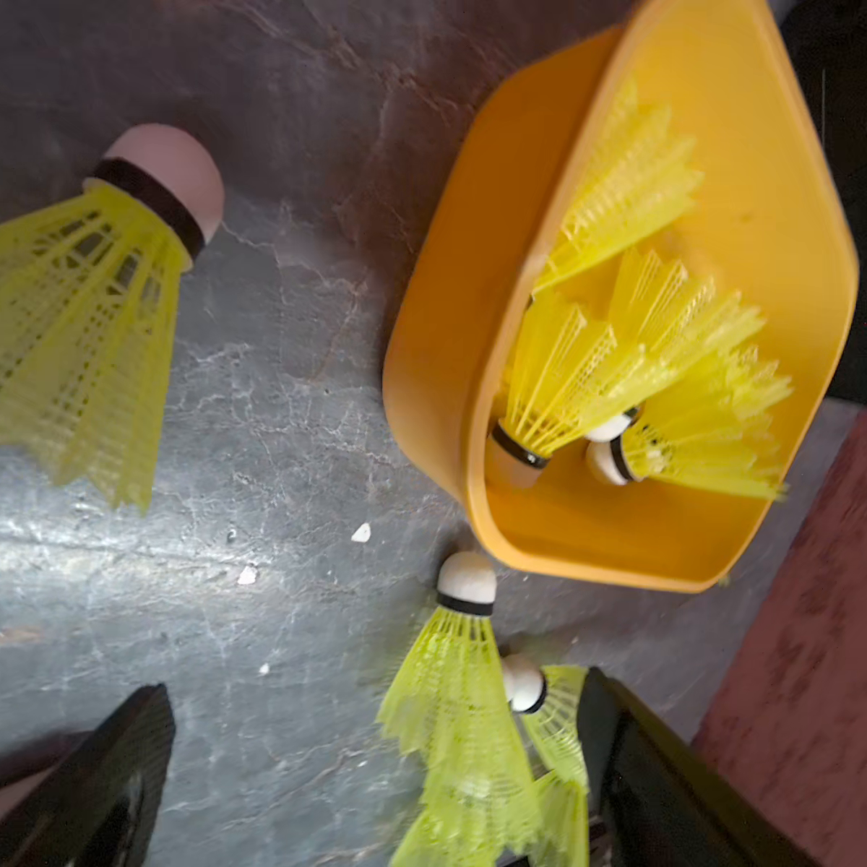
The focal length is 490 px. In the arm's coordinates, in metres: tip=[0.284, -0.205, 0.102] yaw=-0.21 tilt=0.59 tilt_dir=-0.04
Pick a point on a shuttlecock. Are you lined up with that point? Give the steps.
Shuttlecock: pixel (636, 185)
Where the gripper would land: (231, 502)
Gap right in the picture ≈ 0.115 m
Gap up in the picture ≈ 0.093 m
Picture right, in the arm's axes = (cos(yaw), sin(yaw)) = (cos(-0.21), sin(-0.21)) = (0.978, -0.208)
Picture up, in the arm's axes = (-sin(yaw), cos(yaw)) = (0.208, 0.978)
Move = gap right * picture right + gap up * picture up = 0.115 * (0.978, -0.208) + 0.093 * (0.208, 0.978) = (0.132, 0.067) m
Target = tip + move = (0.284, -0.205) + (0.132, 0.067) = (0.416, -0.138) m
Length of the move = sqrt(0.132^2 + 0.067^2) = 0.148 m
Lined up (within 0.02 m)? 0.148 >= 0.02, so no
